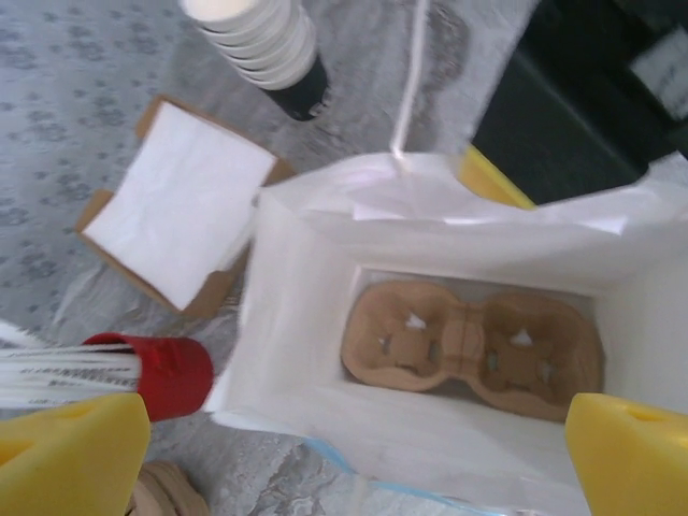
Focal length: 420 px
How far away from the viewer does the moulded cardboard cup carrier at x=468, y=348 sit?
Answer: 370 mm
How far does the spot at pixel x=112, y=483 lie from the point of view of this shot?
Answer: 81 mm
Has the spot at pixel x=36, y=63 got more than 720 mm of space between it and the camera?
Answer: No
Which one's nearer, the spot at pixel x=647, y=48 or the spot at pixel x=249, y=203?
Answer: The spot at pixel x=647, y=48
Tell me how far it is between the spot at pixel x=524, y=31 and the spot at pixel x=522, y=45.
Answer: 4 mm
